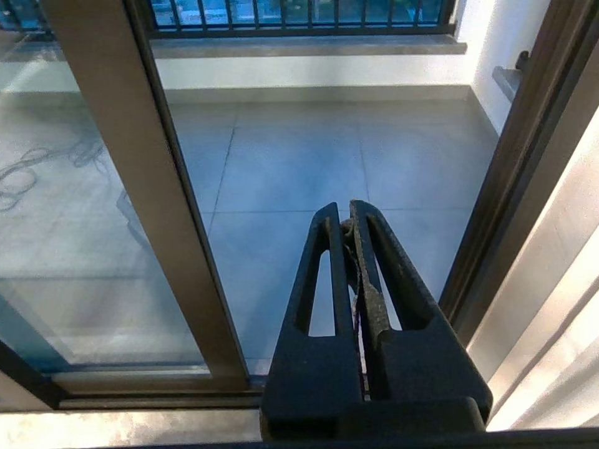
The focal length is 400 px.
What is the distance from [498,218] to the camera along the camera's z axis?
0.597 meters

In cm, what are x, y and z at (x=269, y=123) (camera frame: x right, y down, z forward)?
(-14.8, -49.2, 195.3)

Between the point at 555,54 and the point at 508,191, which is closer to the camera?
the point at 555,54

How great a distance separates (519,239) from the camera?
54.5 centimetres

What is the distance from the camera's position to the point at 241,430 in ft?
3.187

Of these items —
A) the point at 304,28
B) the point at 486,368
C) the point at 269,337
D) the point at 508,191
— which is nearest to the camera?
the point at 508,191

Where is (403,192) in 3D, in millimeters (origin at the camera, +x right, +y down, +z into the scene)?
(416, -129, 1598)

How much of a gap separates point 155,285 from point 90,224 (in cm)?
18.1

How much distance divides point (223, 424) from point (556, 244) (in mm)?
853

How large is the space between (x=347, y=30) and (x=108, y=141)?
173.9 cm

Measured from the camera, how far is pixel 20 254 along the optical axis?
0.736m

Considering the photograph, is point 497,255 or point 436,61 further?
point 436,61

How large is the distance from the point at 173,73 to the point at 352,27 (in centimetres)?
91.1

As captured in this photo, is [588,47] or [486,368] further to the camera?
[486,368]

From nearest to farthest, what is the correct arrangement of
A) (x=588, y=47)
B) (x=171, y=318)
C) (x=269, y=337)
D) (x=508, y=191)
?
1. (x=588, y=47)
2. (x=508, y=191)
3. (x=171, y=318)
4. (x=269, y=337)

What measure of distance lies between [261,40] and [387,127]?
0.736 metres

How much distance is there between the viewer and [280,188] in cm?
163.0

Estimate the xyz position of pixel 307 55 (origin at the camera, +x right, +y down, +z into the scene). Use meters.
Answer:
(0.040, -0.822, 1.942)

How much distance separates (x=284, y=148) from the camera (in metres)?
1.816

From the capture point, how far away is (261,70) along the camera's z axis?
6.535 ft

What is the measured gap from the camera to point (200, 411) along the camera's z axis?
1.014 metres

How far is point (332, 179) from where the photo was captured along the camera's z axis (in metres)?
1.664

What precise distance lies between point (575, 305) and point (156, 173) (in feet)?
1.929
